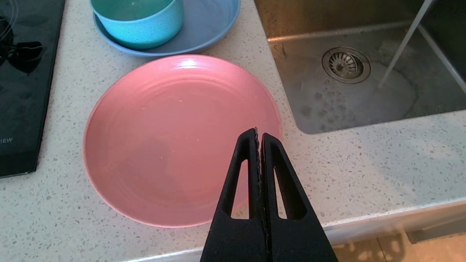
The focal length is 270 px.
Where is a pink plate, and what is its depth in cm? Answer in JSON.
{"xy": [181, 139], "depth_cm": 30.1}
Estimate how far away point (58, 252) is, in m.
0.25
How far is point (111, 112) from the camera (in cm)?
29.9
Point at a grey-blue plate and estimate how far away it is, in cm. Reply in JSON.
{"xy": [209, 24], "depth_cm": 38.3}
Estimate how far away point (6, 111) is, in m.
0.32
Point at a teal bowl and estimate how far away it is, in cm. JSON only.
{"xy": [139, 20], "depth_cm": 30.9}
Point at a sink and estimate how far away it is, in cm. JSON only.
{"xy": [336, 107], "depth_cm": 59.8}
